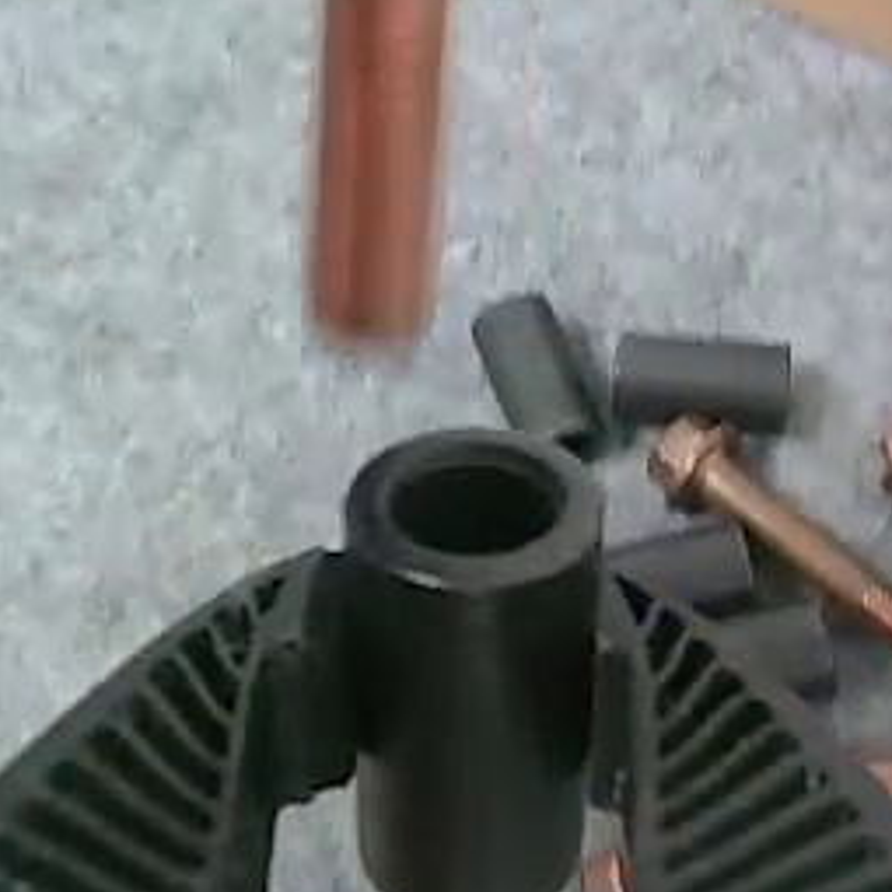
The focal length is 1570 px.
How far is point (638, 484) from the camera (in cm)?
31.3
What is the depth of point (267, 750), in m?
0.114
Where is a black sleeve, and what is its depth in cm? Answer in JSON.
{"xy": [463, 666], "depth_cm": 11.9}
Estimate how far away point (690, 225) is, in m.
0.344
